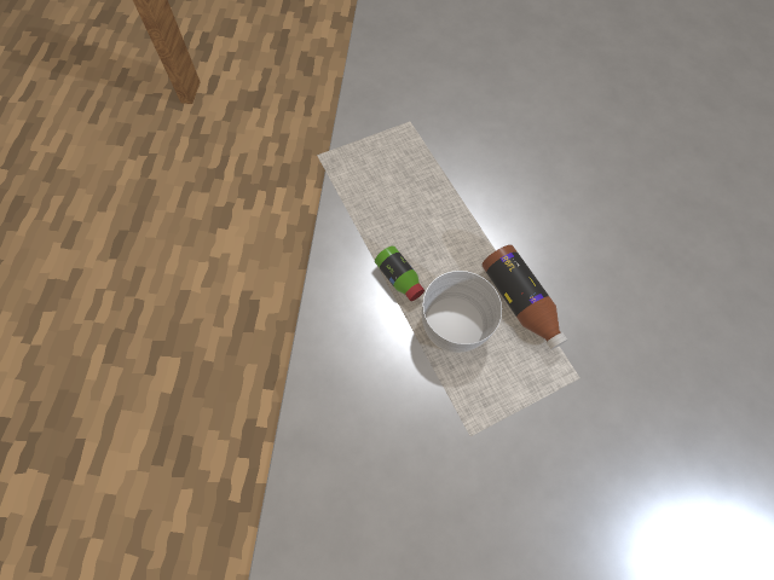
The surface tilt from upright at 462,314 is 90°.
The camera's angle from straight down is 24°.
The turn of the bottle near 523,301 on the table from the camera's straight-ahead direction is 32°.
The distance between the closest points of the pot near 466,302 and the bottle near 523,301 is 3 cm.
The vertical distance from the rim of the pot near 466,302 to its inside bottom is 8 cm.
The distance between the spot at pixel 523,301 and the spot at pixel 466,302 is 10 cm.
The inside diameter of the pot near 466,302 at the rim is 12 cm.
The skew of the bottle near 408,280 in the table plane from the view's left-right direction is 55°.
